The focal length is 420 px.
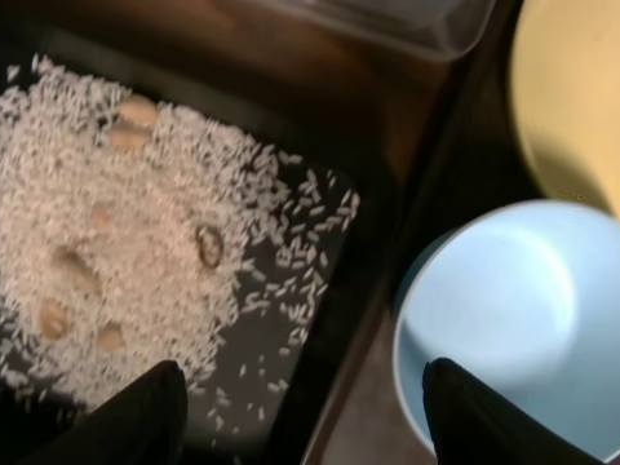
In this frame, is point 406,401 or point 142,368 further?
point 142,368

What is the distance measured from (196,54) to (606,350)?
9.42 inches

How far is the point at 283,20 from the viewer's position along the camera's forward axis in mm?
198

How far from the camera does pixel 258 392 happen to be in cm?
21.2

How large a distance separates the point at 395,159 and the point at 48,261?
17.4 cm

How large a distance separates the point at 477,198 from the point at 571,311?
7.6cm

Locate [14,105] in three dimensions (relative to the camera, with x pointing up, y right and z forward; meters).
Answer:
(0.059, -0.137, 0.189)

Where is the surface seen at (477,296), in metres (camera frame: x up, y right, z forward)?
(-0.032, 0.085, 0.214)

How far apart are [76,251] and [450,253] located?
0.592 feet

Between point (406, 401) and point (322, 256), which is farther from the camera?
point (322, 256)

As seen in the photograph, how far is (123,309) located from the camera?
19.9 centimetres

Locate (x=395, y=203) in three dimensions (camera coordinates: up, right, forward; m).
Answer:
(0.014, 0.042, 0.208)

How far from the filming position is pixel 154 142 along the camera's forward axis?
0.195 m

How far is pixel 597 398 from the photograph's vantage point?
0.647 feet

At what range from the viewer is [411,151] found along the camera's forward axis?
0.208 m

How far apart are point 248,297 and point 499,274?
0.416ft

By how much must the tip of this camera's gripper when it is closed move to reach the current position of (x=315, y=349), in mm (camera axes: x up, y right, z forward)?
(-25, 6, 117)

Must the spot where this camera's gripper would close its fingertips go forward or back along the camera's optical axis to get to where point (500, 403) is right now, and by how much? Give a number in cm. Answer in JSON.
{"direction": "back", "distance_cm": 2.5}

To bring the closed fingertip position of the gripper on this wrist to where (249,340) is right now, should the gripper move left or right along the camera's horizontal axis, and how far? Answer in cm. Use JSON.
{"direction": "left", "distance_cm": 2.7}

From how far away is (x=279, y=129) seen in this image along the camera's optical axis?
20.1 cm

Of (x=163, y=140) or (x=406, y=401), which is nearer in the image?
(x=406, y=401)

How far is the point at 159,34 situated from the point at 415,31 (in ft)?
0.396

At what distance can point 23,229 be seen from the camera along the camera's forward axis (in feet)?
0.633

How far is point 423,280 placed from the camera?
0.210 m

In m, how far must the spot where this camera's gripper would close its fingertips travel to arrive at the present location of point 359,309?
0.118
